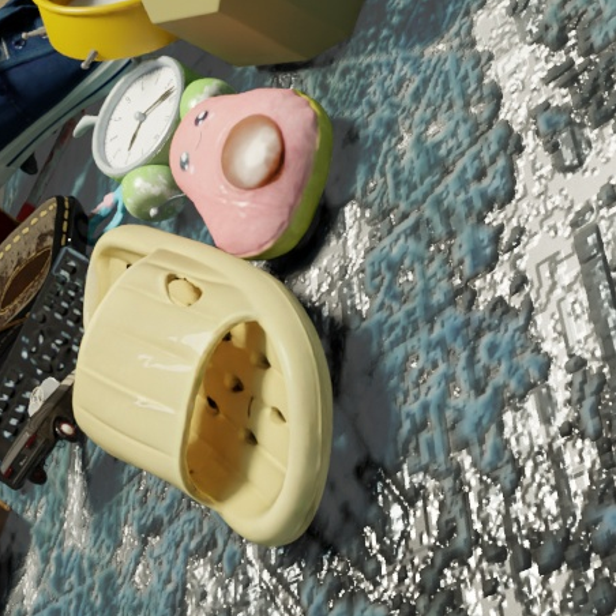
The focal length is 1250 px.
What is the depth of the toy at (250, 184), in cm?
64.5
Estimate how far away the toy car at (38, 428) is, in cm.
70.8
